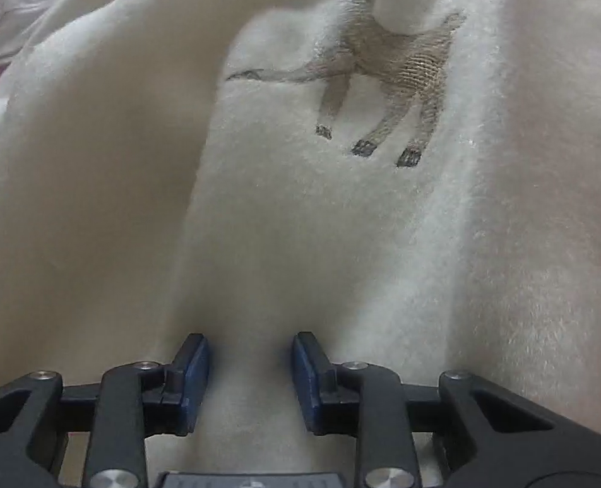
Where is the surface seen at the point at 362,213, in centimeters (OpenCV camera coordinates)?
(2.0, -1.0, 15.0)

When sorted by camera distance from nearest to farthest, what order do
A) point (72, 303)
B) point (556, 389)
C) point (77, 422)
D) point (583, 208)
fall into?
point (77, 422) → point (556, 389) → point (583, 208) → point (72, 303)

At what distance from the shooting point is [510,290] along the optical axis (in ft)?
0.390

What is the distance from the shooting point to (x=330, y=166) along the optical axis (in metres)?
0.161

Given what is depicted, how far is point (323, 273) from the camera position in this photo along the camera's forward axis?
5.63 inches

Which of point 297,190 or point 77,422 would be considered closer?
point 77,422

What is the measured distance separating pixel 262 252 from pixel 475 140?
7.7cm

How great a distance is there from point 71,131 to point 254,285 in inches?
3.77

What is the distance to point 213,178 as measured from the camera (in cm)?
15.8

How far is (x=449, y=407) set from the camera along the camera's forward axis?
0.082m

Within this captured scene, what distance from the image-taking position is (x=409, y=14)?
0.203 metres

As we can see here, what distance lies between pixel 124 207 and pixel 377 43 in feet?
0.424

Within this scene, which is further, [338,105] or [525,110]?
[338,105]

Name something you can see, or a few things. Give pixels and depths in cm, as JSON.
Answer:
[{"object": "cream sweater", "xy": [383, 192], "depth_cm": 15.2}, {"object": "stitched deer", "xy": [389, 65], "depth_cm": 18.7}]

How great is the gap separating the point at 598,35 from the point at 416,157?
0.391ft

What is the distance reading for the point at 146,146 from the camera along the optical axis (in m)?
0.174

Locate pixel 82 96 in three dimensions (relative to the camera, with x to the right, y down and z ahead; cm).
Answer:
(-8.6, -5.9, 16.7)

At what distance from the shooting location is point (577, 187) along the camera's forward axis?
0.435ft
